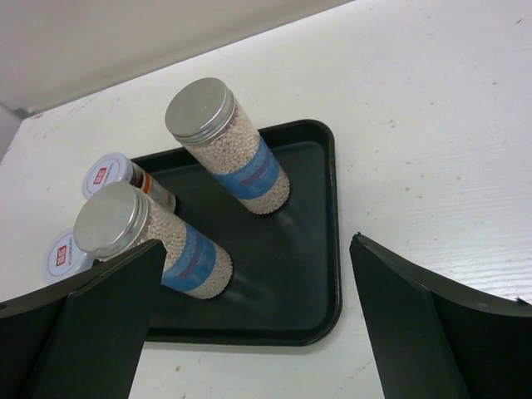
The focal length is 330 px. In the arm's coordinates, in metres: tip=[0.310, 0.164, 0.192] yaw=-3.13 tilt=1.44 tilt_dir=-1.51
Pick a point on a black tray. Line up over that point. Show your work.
Black tray: at (281, 299)
Where the gripper would land: (336, 316)
Offset right in the picture ≈ -0.054 m
Offset up in the picture ≈ 0.024 m
Picture right, in the arm's axes = (cos(yaw), sin(yaw)) = (cos(-3.13), sin(-3.13)) = (-1.000, -0.012)
Picture up, in the arm's axes = (-sin(yaw), cos(yaw)) = (0.012, -1.000)
Move = offset right × picture right + offset up × picture up = -0.054 × (-1.000, -0.012) + 0.024 × (0.012, -1.000) = (0.054, -0.023) m
New position = tip + move = (0.310, 0.164) + (0.054, -0.023) = (0.364, 0.141) m
Distance to move = √(0.054² + (-0.023)²) = 0.059 m
Lined up to begin with (within 0.02 m)? 0.059 ≥ 0.02, so no
